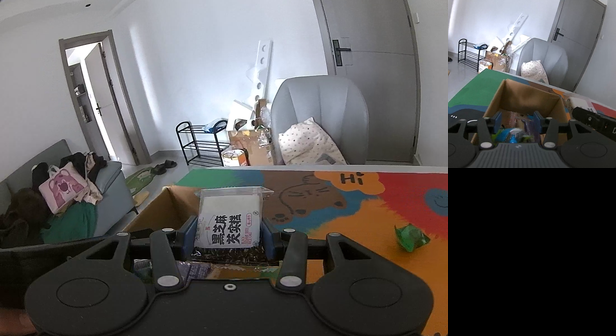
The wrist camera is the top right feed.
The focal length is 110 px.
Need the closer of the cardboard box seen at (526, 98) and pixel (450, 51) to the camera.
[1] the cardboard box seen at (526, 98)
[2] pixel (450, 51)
[1] the cardboard box seen at (526, 98)

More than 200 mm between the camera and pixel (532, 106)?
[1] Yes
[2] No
[1] Yes

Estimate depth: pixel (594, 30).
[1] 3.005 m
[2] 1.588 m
[2] 1.588 m

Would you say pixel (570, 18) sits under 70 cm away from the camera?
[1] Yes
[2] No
[2] No

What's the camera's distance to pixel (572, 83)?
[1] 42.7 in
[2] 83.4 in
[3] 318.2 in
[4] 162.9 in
[2] 83.4 in

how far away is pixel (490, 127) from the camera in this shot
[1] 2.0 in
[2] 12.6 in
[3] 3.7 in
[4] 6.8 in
[3] 3.7 in

